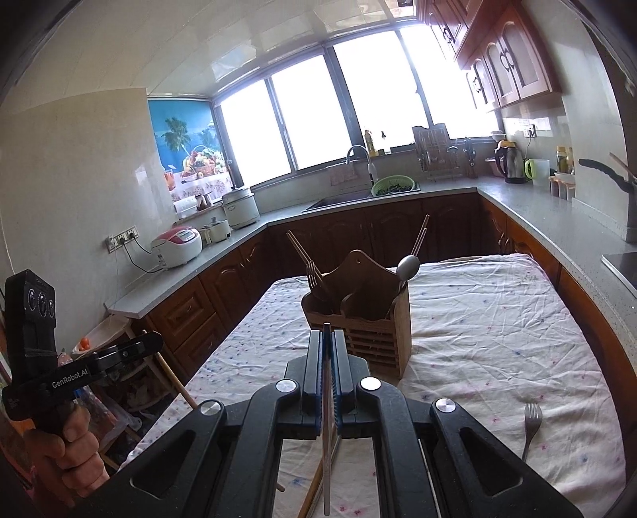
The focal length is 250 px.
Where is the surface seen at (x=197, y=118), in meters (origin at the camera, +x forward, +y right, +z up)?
(1.871, -1.279, 1.567)

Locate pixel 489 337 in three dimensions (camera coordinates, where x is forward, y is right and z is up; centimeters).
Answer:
(34.3, 28.6, -11.0)

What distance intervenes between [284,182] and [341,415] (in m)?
2.32

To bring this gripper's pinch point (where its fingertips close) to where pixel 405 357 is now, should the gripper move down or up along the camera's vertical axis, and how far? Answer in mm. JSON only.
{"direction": "down", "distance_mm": 94}

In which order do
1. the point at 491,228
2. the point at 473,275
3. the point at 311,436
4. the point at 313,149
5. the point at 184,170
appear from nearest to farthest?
the point at 311,436
the point at 473,275
the point at 491,228
the point at 184,170
the point at 313,149

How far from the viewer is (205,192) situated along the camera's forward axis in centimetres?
203.3

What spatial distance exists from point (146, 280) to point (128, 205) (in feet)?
1.74

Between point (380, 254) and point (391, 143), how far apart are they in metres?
1.00

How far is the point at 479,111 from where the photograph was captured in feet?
4.07

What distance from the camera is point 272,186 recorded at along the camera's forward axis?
2245mm

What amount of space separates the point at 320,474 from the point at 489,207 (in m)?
1.27

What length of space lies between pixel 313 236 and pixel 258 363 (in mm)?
1273

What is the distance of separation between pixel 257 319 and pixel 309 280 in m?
0.30

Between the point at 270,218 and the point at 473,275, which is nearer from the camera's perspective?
the point at 473,275

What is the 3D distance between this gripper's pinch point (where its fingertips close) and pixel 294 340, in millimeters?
394

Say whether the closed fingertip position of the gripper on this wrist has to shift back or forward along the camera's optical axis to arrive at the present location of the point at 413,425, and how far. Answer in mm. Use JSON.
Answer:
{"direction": "back", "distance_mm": 74}

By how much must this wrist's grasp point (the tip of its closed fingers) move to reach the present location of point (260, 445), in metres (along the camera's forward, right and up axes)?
(-0.080, -0.017, -0.007)

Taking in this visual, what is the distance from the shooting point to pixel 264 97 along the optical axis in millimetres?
1948

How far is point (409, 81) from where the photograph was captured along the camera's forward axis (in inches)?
59.60

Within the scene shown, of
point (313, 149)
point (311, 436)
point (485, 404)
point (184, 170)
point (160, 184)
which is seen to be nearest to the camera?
point (311, 436)

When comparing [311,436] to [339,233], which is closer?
[311,436]

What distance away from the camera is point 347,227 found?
1550 millimetres

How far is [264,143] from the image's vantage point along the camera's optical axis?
86.84 inches

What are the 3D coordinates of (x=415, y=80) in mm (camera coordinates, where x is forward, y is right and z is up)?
(1486, 777, 1630)

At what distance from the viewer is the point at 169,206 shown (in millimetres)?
1539

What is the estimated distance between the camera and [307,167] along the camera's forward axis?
2.18 metres
